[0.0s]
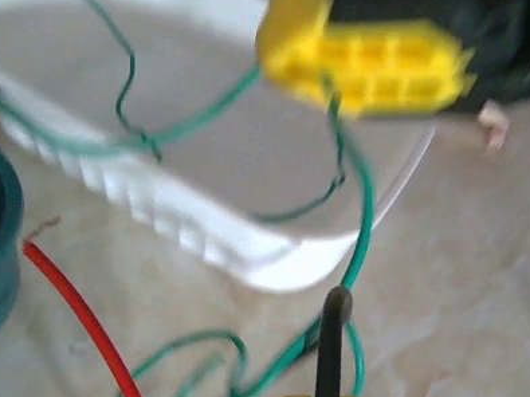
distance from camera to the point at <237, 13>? 35.8 cm.
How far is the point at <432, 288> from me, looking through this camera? 29.8 cm.
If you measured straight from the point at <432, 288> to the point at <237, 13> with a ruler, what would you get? 21.6 cm.
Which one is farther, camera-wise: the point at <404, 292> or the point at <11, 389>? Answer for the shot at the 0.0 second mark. The point at <404, 292>.
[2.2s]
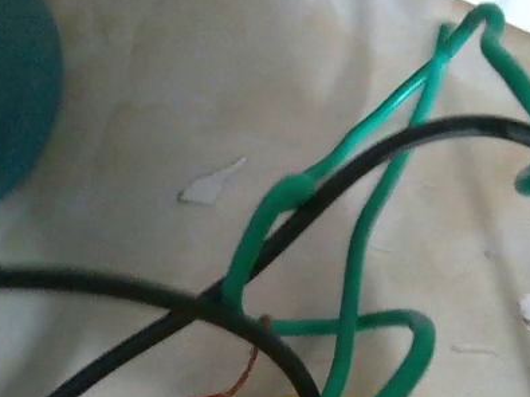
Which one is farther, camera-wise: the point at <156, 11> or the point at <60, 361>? The point at <156, 11>.
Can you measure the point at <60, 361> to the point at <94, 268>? 1.9 cm.
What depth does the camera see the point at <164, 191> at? 11.7 cm.
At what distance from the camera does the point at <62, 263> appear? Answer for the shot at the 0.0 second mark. 27.2 cm.
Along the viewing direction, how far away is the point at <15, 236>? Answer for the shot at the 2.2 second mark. 11.7 cm.
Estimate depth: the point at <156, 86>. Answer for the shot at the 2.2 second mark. 12.8 cm.
